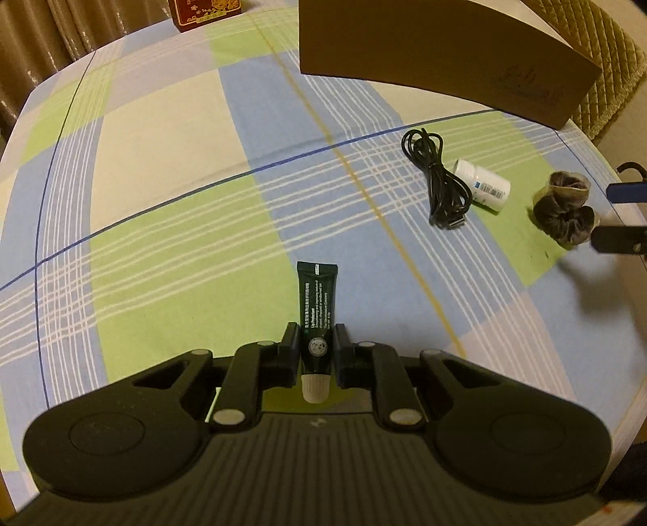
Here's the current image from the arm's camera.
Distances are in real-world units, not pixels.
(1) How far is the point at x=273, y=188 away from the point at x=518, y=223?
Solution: 200mm
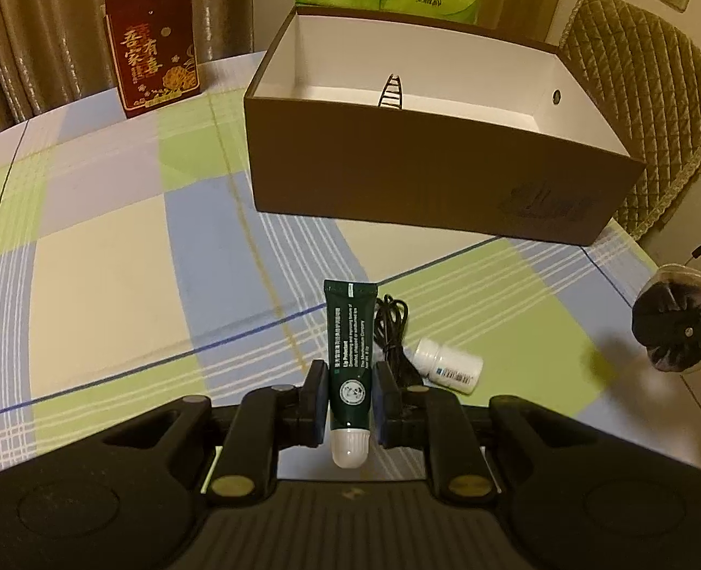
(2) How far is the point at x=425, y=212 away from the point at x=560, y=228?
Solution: 135mm
